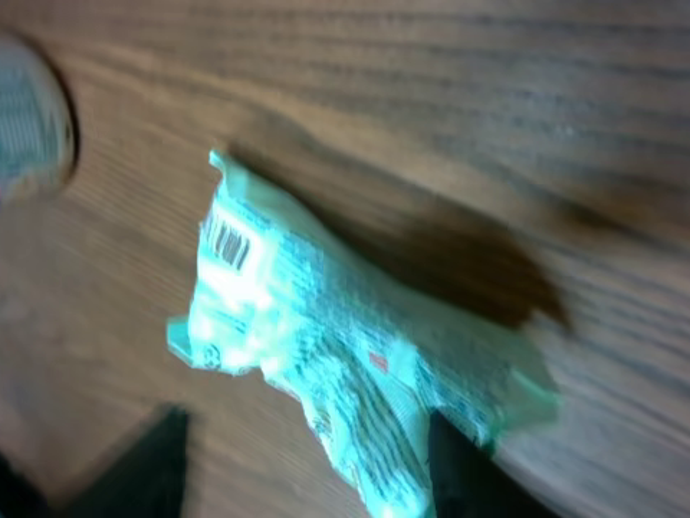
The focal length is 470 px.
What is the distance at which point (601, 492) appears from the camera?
0.137m

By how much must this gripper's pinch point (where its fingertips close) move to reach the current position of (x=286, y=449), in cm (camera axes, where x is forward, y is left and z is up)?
(10.3, 2.0, -4.7)

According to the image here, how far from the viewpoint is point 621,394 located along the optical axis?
12.5 centimetres

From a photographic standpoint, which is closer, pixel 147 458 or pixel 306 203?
pixel 147 458

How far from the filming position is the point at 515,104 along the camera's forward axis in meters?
0.113

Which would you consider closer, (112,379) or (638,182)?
(638,182)

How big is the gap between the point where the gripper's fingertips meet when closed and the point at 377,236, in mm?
65

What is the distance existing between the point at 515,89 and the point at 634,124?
0.026 metres

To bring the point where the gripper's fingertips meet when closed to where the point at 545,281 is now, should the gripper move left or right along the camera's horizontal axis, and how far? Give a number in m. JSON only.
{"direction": "right", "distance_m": 0.057}

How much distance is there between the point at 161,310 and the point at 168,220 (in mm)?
46

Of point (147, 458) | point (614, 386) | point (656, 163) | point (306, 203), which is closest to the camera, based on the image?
point (147, 458)

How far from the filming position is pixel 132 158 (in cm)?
18.3

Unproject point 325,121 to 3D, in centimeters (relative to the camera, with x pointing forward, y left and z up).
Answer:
(13.8, 0.6, 4.1)

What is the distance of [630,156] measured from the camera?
0.106 m

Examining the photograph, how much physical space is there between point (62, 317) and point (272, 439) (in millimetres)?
147

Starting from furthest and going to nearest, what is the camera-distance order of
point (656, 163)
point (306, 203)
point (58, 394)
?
point (58, 394)
point (306, 203)
point (656, 163)

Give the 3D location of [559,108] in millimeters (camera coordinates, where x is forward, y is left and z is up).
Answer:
(109, -49, 35)

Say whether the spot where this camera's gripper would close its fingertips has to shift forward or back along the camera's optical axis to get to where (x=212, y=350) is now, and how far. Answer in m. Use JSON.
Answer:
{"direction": "forward", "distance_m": 0.053}

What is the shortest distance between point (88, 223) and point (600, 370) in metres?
0.211

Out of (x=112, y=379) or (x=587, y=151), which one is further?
(x=112, y=379)

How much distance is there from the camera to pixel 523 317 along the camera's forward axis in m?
0.130

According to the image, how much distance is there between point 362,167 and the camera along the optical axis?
0.450 ft

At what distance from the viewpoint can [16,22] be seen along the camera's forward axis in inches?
7.47

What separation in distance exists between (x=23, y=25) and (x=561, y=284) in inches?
8.97

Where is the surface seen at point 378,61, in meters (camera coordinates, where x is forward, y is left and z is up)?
(0.125, -0.009, 0.053)

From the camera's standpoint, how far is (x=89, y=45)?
174 millimetres

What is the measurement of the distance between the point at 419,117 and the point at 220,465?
0.192m
